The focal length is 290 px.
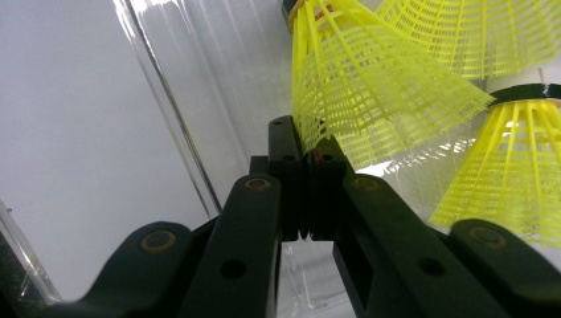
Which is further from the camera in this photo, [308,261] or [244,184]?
[308,261]

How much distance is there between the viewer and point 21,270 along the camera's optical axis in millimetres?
147

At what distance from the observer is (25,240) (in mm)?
143

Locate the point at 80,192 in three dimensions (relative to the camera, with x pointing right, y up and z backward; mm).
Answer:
(-99, -16, -140)

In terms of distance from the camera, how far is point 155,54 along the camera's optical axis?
12.9 cm

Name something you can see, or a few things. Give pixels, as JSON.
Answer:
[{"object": "yellow shuttlecock", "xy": [369, 85]}]

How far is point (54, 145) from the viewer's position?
134mm

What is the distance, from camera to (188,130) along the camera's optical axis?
0.452 ft

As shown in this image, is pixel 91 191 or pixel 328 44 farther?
pixel 91 191

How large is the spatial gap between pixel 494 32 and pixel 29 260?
0.800ft

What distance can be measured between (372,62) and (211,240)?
70mm

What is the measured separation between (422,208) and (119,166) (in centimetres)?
15.8

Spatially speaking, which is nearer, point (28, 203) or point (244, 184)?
point (244, 184)

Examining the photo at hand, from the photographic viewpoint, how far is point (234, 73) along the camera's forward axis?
0.133 meters

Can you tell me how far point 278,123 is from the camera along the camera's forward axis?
0.117m

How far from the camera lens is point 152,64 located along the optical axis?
13.0 centimetres

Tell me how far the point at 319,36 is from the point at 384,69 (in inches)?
0.93

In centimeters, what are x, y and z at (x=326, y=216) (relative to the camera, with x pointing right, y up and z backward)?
(1.4, -1.7, -8.7)
